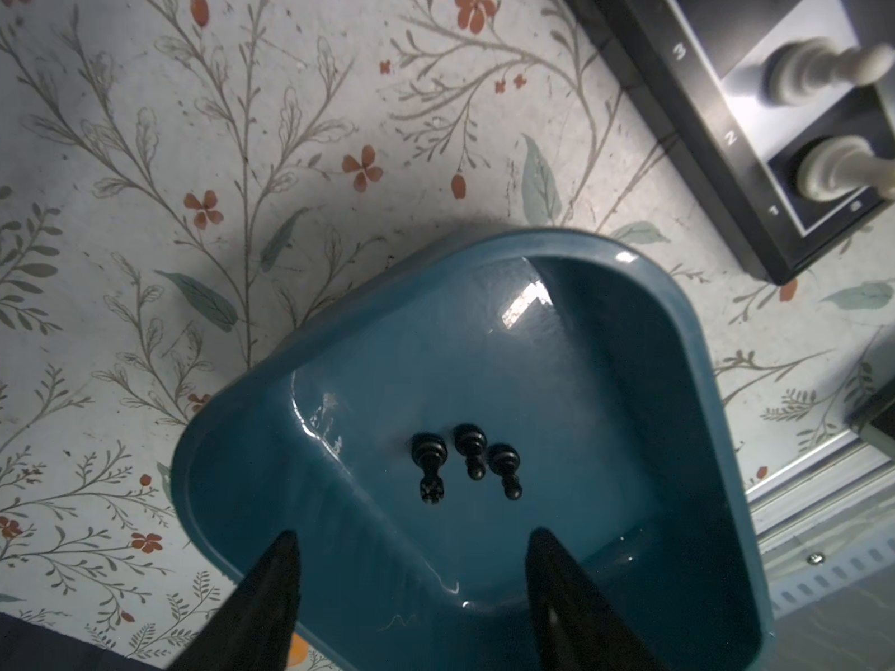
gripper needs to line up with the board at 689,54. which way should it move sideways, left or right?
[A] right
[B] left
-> A
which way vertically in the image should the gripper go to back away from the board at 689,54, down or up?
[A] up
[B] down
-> B
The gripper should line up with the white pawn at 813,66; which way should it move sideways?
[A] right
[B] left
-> A
